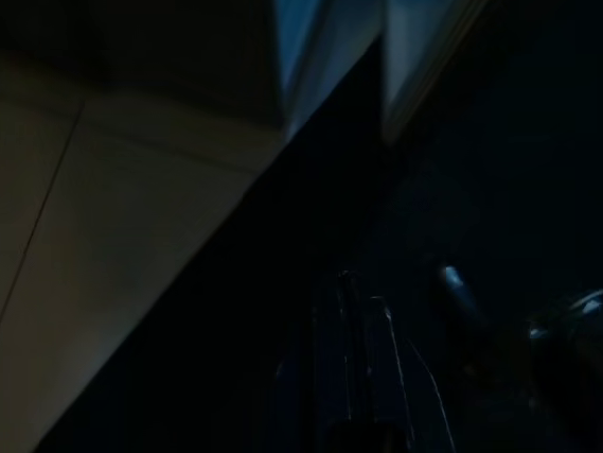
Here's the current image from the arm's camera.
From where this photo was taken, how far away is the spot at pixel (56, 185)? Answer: 0.747 meters
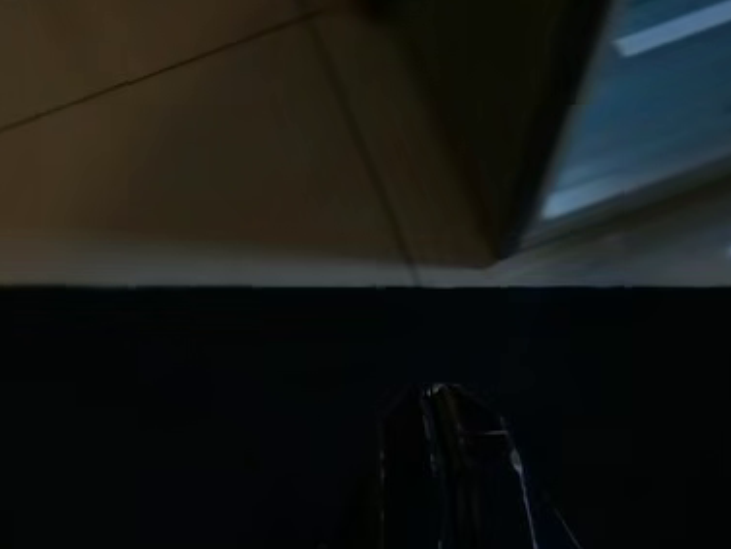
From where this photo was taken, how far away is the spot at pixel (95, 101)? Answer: 0.825 meters
